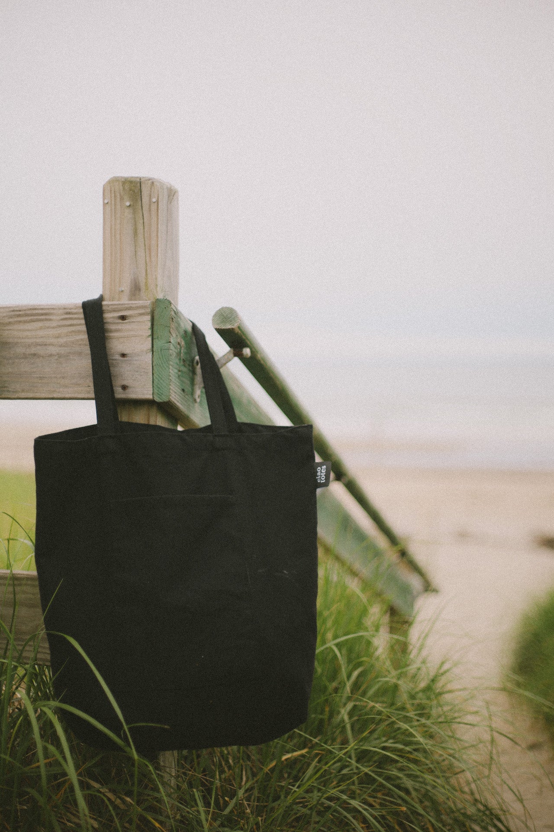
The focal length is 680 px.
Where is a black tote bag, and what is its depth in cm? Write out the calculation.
Location: (178, 569)
Opposite edges: (98, 300), (207, 745)
Span in the image = sqrt((207 - 98)**2 + (745 - 300)**2) = 458 px
Actual span ~ 57.3 cm
Depth = focal length * actual span / span in the image = 680 * 57.3 / 458 = 85.1 cm
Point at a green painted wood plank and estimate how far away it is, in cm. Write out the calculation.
Location: (246, 409)
Opposite edges: (154, 304), (411, 612)
Span in the image = sqrt((411 - 154)**2 + (612 - 304)**2) = 401 px
Actual span ~ 76.1 cm
Depth = focal length * actual span / span in the image = 680 * 76.1 / 401 = 129.0 cm
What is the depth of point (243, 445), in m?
0.886
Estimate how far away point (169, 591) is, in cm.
83.6
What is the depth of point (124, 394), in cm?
89.7
